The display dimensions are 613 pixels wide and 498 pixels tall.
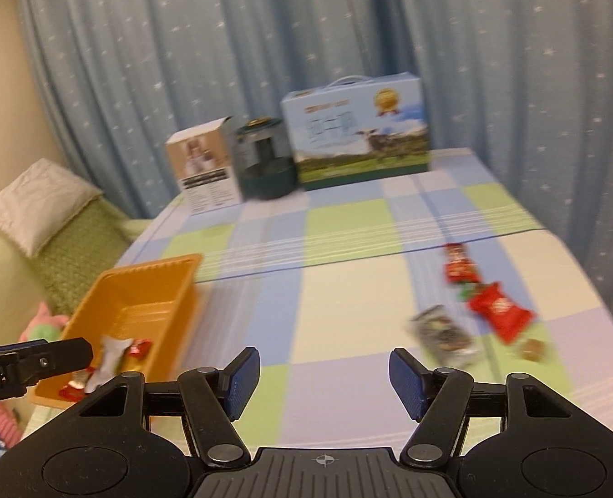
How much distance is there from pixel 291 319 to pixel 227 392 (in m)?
0.343

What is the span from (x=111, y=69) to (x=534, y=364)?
5.080 feet

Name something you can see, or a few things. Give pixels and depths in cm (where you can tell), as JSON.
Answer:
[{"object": "grey clear packet", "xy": [444, 335]}, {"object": "orange bin", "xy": [166, 272], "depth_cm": 49.5}]

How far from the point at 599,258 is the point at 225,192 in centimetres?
118.8

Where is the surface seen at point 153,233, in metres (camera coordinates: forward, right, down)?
(0.747, -0.361, -0.040)

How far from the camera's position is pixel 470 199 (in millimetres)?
557

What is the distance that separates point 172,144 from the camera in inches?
26.97

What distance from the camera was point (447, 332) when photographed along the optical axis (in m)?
0.323

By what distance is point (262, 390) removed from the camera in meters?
0.344

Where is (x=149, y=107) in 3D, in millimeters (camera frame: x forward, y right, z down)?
(1109, -592, -537)

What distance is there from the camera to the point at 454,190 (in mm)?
596

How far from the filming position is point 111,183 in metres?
1.417

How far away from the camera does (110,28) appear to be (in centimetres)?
96.9

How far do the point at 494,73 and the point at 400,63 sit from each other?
0.247 m

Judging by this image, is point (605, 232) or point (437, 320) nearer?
point (437, 320)

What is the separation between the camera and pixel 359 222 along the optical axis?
0.576m

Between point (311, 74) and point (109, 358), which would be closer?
point (109, 358)

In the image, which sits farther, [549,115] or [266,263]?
[549,115]
